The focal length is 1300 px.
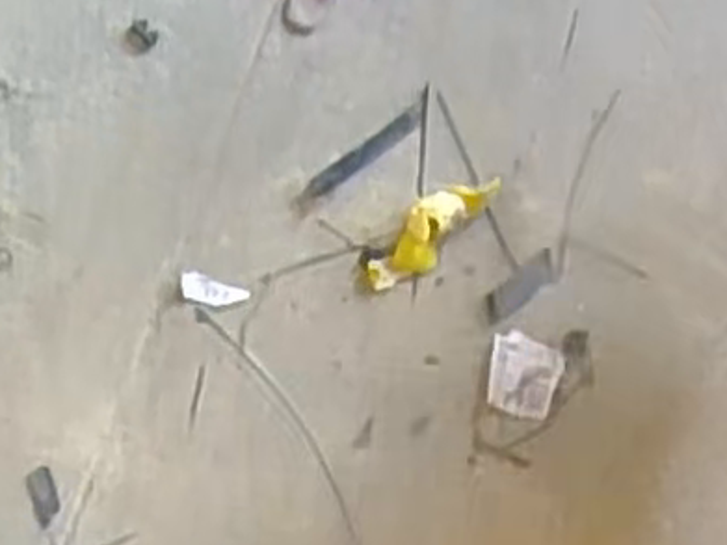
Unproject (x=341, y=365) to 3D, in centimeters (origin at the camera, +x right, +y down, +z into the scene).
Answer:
(-1.8, 7.6, 106.4)

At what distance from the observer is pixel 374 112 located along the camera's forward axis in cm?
106.5

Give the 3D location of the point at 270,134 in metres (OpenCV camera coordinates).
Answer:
(-0.076, -0.112, 1.063)

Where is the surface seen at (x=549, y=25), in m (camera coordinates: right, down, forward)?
(0.156, -0.208, 1.082)

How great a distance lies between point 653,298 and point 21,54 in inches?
21.77

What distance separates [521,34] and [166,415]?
428 millimetres

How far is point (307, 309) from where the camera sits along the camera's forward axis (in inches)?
41.90

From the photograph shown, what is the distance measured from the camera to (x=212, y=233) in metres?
1.060

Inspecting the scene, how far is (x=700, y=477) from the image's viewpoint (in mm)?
1063

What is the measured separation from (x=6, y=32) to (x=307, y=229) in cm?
29.1

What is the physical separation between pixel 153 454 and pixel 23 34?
0.355 m

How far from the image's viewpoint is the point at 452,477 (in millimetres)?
1065

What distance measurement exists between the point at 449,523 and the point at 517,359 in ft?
0.476

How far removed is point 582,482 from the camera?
3.511ft

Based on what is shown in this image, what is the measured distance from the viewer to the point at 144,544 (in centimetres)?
105.7

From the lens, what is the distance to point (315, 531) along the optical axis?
1071mm

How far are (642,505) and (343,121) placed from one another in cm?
40.0

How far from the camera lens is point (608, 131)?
1079 millimetres
